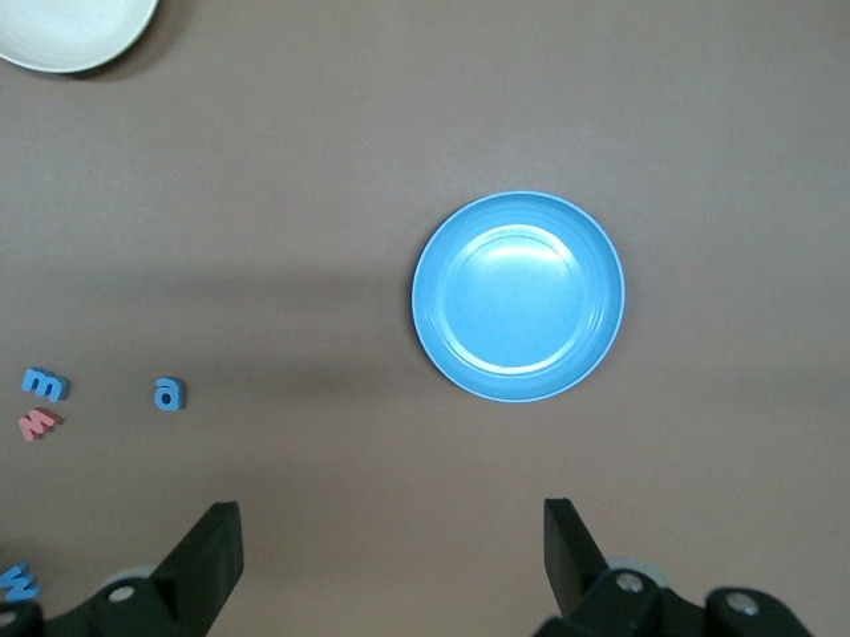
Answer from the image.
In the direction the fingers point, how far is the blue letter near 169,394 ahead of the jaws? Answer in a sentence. The forward offset of the blue letter near 169,394 from the gripper's fingertips along the approach axis is 34.1cm.
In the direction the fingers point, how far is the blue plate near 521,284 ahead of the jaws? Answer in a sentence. The forward offset of the blue plate near 521,284 from the gripper's fingertips along the approach axis is 33.5cm.
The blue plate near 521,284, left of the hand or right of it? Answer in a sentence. The lateral correction needed for the blue plate near 521,284 is to the right.
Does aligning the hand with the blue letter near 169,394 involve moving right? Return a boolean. false
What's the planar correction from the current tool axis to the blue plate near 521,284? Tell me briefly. It's 10.3cm right and 5.6cm up.
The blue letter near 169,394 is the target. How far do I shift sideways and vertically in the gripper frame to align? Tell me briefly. It's 24.2cm left and 5.3cm down in the gripper's frame.
